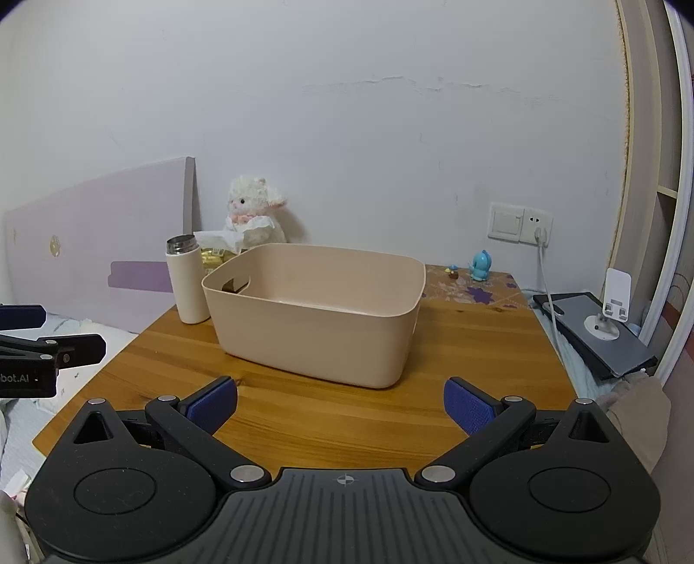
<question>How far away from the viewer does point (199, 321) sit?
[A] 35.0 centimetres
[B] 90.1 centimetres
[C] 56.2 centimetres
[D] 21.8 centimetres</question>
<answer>[C] 56.2 centimetres</answer>
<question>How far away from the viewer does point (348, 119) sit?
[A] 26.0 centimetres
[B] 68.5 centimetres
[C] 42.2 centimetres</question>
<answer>[B] 68.5 centimetres</answer>
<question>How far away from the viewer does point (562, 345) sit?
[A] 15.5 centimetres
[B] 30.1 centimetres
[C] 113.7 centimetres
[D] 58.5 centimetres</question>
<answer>[D] 58.5 centimetres</answer>
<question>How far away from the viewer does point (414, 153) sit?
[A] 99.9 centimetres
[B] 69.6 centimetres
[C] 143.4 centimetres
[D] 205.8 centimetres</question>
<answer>[B] 69.6 centimetres</answer>
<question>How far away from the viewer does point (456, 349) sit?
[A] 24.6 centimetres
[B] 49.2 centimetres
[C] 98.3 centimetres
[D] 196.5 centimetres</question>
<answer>[B] 49.2 centimetres</answer>
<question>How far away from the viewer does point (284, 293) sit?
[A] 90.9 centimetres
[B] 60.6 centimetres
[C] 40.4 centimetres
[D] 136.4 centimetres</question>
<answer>[B] 60.6 centimetres</answer>
